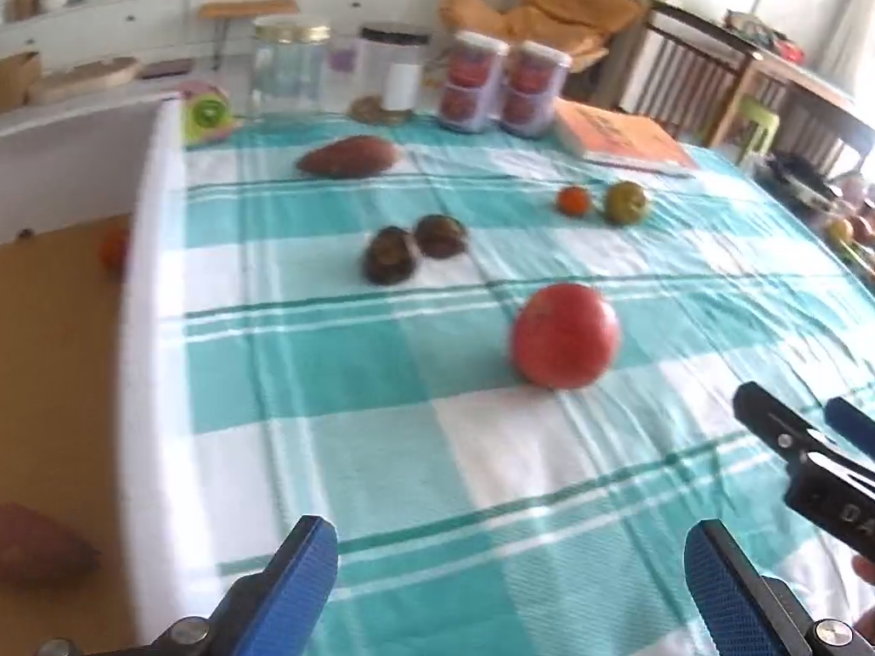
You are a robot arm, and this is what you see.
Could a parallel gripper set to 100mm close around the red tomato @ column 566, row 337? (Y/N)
Y
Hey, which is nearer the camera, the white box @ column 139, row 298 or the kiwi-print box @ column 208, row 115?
That would be the white box.
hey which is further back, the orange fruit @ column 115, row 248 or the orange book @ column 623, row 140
The orange book.
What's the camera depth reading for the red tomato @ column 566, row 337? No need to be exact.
I'd estimate 302mm.
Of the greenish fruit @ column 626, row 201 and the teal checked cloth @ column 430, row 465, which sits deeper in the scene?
The more distant is the greenish fruit.
